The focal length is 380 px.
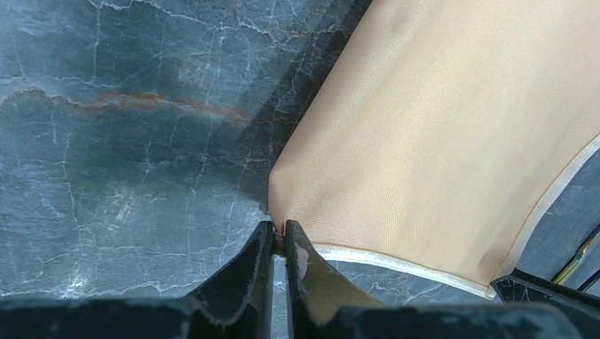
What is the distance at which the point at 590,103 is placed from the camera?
27.1 centimetres

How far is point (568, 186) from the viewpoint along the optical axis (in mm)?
317

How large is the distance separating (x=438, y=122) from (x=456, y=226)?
94 mm

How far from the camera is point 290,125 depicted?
162 millimetres

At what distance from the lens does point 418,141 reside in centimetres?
20.1

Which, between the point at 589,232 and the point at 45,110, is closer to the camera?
the point at 45,110

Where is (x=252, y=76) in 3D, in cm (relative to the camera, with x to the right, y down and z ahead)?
(-1.8, -3.5, 14.5)

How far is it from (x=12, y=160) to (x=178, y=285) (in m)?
0.087

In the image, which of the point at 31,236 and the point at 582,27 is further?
the point at 582,27

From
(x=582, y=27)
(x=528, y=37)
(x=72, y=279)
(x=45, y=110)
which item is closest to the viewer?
(x=45, y=110)

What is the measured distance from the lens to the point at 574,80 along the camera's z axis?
24.9 centimetres

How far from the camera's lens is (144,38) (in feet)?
0.397

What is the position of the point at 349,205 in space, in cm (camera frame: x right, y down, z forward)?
(2.4, 1.8, 19.4)

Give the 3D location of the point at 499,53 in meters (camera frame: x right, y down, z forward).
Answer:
(0.102, -0.059, 0.202)

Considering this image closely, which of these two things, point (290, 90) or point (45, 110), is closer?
point (45, 110)

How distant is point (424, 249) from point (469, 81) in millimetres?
113

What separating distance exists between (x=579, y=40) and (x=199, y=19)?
0.225 m

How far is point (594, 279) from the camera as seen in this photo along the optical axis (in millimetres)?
451

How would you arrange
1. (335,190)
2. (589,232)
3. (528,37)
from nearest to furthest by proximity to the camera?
(335,190), (528,37), (589,232)

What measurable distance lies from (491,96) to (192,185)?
167 millimetres

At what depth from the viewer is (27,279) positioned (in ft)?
0.450

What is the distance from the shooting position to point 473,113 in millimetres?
215
